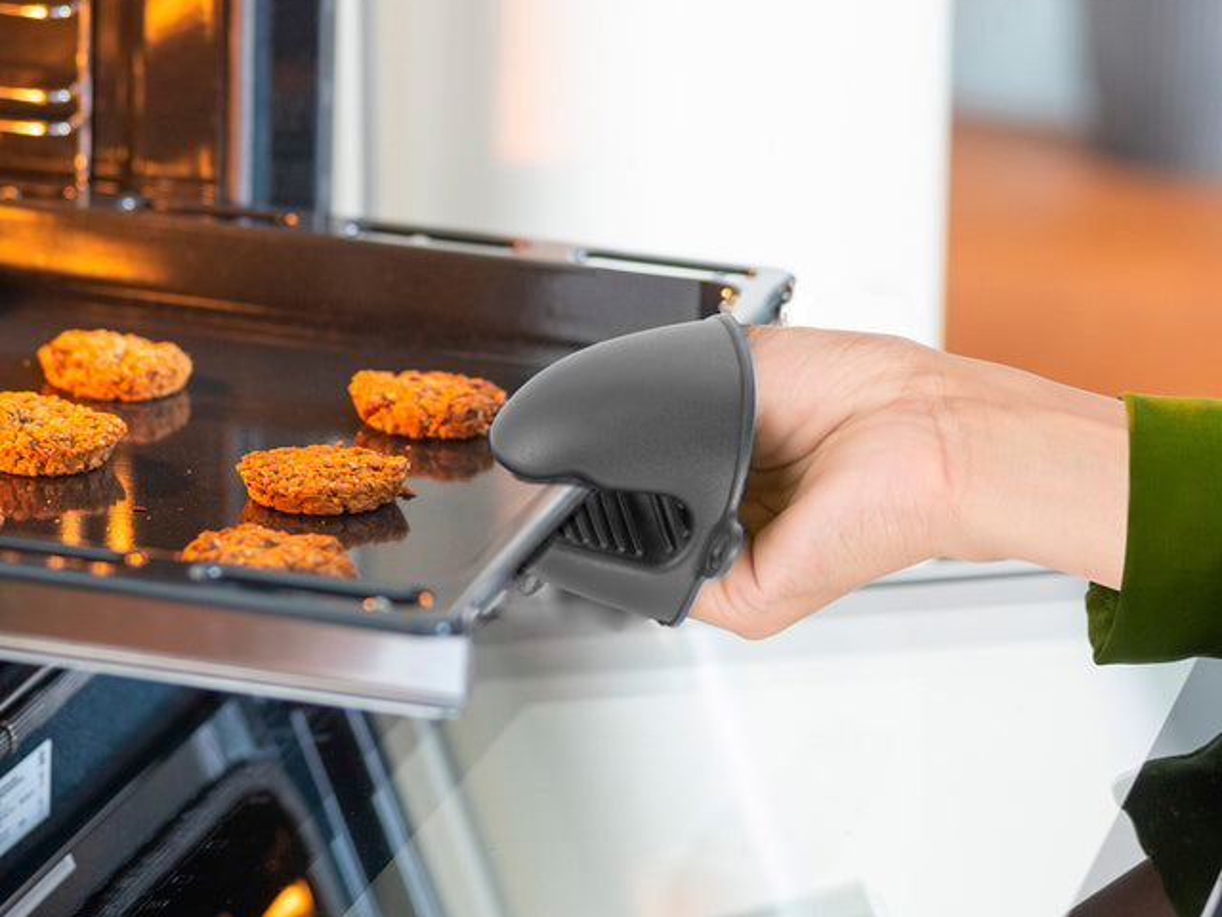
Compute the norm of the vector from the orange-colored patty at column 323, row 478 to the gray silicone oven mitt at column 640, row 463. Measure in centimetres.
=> 14.3 centimeters
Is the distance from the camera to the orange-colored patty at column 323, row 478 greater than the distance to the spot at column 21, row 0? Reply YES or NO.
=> NO
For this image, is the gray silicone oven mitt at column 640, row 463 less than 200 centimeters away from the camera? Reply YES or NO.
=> YES
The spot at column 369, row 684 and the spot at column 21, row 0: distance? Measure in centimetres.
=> 50.4 centimeters
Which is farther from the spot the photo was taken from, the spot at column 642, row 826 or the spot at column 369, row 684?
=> the spot at column 642, row 826
